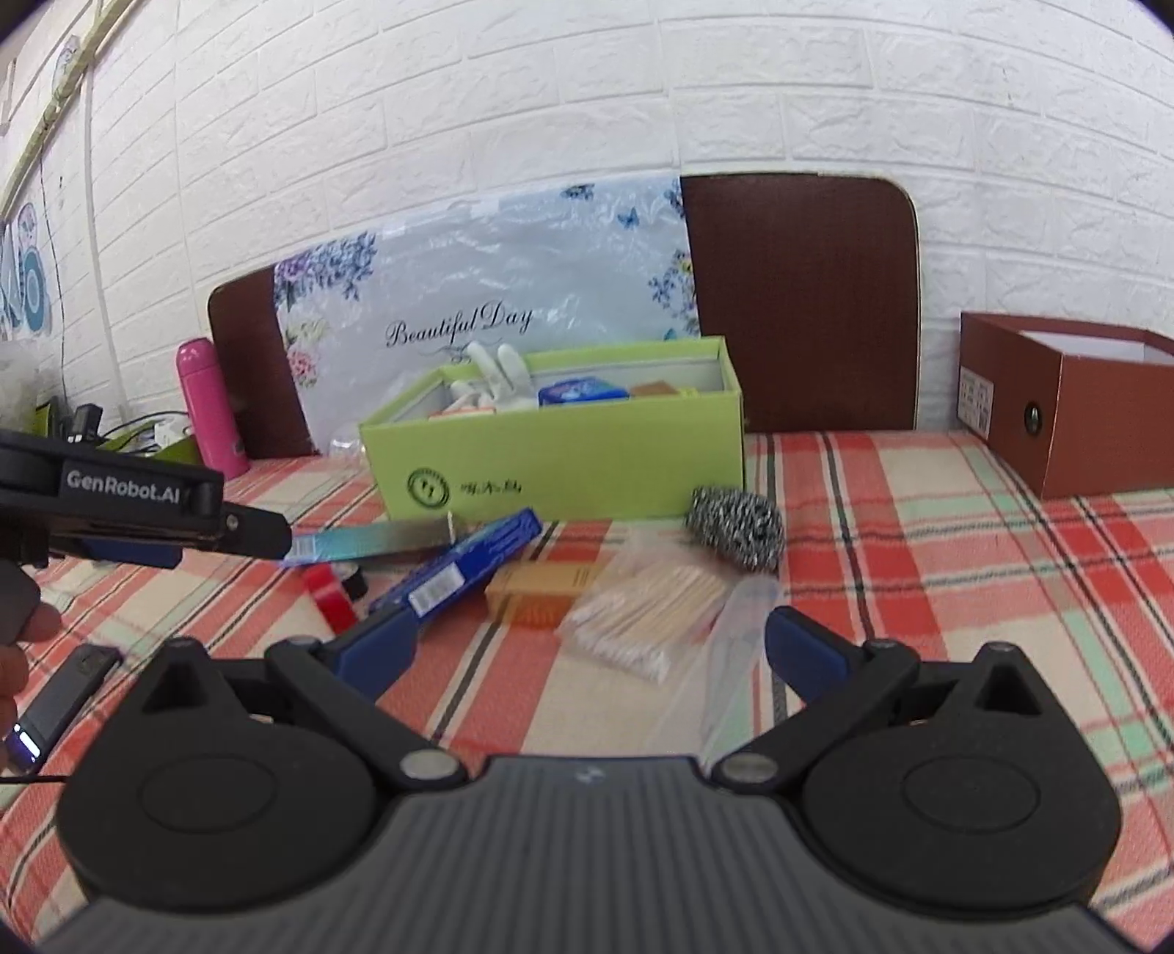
Question: I'm about to grab the steel scourer @ 734,523. How wide is it in mm? Just the number.
Answer: 45

Question: If I'm looking through this camera, how far away is the lime green box @ 565,461 in mm? Just the number.
Answer: 369

Question: What distance is there between the lime green box @ 565,461 and the steel scourer @ 734,523 in mm? Just the number.
Answer: 123

